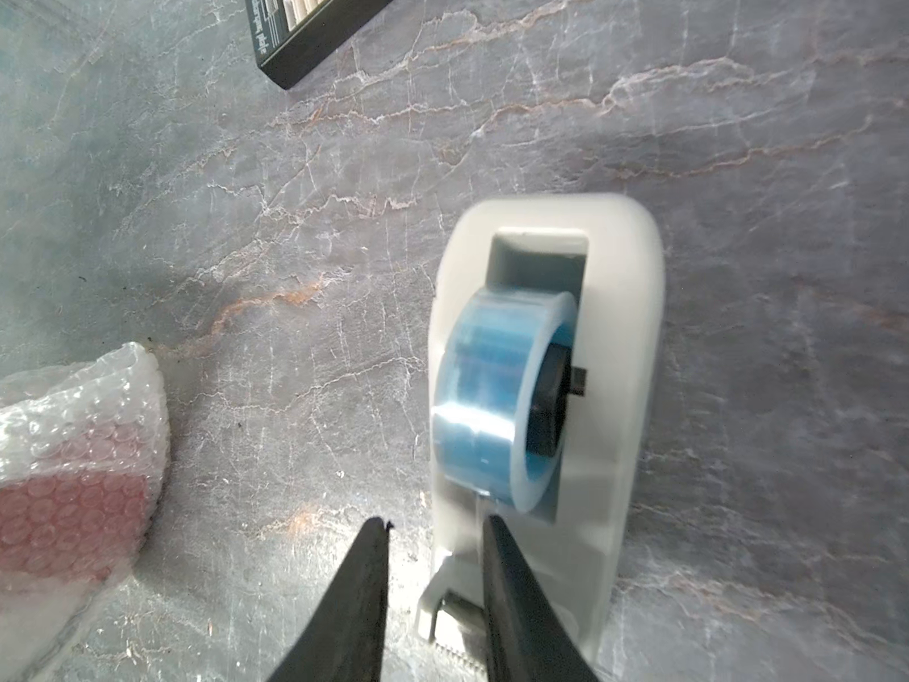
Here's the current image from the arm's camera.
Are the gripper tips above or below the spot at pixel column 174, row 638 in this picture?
The gripper tips appear above the spot at pixel column 174, row 638 in the picture.
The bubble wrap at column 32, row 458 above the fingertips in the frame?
Yes.
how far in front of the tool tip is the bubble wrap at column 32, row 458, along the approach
53 mm or so.
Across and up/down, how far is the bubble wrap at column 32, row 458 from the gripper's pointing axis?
It's 164 mm to the left and 25 mm down in the gripper's frame.
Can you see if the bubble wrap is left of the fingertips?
Yes
